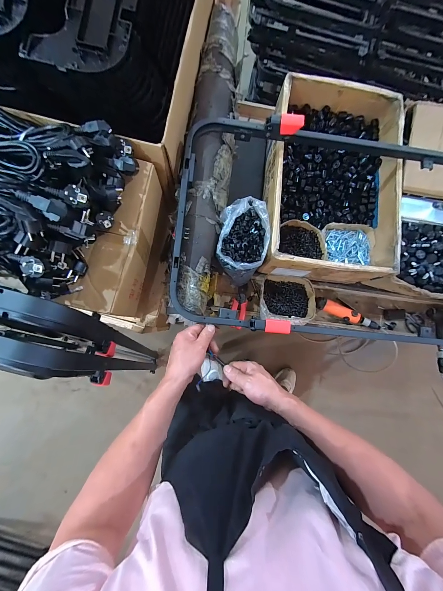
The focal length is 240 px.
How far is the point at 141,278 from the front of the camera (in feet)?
2.02

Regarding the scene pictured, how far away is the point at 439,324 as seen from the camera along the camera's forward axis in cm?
82.5

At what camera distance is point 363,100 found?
28.45 inches

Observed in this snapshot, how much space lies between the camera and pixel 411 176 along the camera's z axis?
746 millimetres

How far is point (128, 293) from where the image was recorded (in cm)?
54.5

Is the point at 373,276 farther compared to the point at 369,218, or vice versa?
the point at 369,218

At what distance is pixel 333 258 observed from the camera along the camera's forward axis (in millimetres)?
735

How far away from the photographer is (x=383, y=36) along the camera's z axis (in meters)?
1.01

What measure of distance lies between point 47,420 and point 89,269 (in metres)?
1.38

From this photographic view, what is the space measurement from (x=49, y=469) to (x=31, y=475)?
0.09 meters

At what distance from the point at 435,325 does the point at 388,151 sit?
1.941ft

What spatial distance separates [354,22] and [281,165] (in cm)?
95.9

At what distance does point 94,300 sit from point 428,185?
39.92 inches

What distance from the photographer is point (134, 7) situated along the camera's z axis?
0.45 metres

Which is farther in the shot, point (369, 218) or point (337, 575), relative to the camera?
point (369, 218)

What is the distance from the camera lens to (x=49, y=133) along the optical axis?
456 millimetres

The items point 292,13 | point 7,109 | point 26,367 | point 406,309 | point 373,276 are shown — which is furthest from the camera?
point 292,13

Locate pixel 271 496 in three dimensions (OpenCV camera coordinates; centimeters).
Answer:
(6.0, 23.9, 29.0)

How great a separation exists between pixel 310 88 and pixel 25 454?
83.09 inches

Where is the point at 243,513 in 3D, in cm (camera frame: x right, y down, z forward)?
(2.2, 22.2, 24.9)

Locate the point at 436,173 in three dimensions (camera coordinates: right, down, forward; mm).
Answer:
(661, -375, 748)

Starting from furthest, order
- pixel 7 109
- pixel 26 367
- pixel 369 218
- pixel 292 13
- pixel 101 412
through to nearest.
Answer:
pixel 101 412 → pixel 292 13 → pixel 369 218 → pixel 7 109 → pixel 26 367

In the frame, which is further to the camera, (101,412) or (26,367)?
(101,412)
